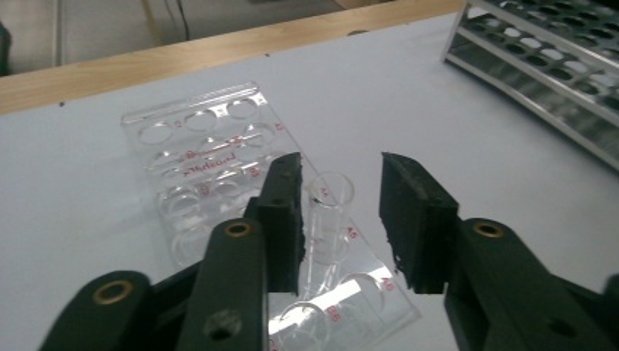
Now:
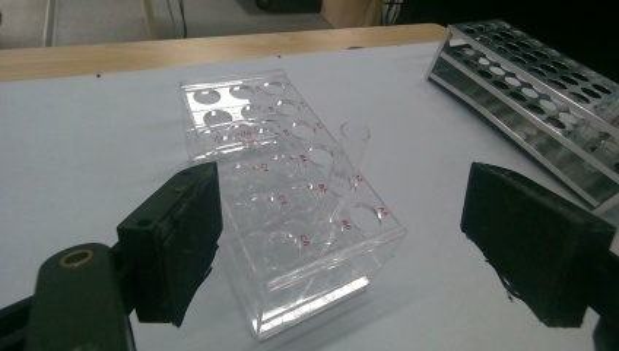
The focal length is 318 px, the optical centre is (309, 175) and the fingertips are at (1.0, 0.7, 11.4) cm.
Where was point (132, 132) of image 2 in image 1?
[95, 169]
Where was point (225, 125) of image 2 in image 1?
[182, 162]
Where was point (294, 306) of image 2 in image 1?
out of view
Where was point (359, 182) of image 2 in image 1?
[353, 236]
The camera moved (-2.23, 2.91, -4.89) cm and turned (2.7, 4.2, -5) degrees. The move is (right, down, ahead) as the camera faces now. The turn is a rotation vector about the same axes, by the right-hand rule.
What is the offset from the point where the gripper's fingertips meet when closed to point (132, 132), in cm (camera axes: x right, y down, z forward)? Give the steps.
Same point in image 1: (95, 169)
Lens distortion: small
Without the rotation = (95, 169) rotated by (-2.7, -4.2, 5) degrees = (60, 163)
Shift in x = 60 - 132 = -72 px
Pixels from centre = 60 - 309 = -249 px
Depth = (focal length · move right - pixels from centre · move ahead) / shift = (318 · (-2.23) - (-249) · (-4.89)) / (-72) = (-709.14 - 1217.61) / (-72) = -1926.75 / (-72) = 26.8 cm
Right of the camera ≈ -15.1 cm
Down from the camera ≈ -3.7 cm
Offset = (right, down, depth) - fingertips = (-15.1, -3.7, 26.8) - (1.0, 0.7, 11.4) = (-16.1, -4.4, 15.4) cm
Is that point where the fingertips would close? no
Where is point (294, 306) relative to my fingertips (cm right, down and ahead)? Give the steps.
Same point in image 1: out of view, so can't triangulate
Depth ≈ 16.7 cm
Right of the camera = (x - centre x) · depth / focal length = (294 - 309) · 16.7 / 318 = -0.8 cm
Down from the camera = (y - centre y) · depth / focal length = (306 - 175) · 16.7 / 318 = 6.9 cm
Offset = (right, down, depth) - fingertips = (-0.8, 6.9, 16.7) - (1.0, 0.7, 11.4) = (-1.8, 6.2, 5.3) cm
Is that point where the fingertips would close? no
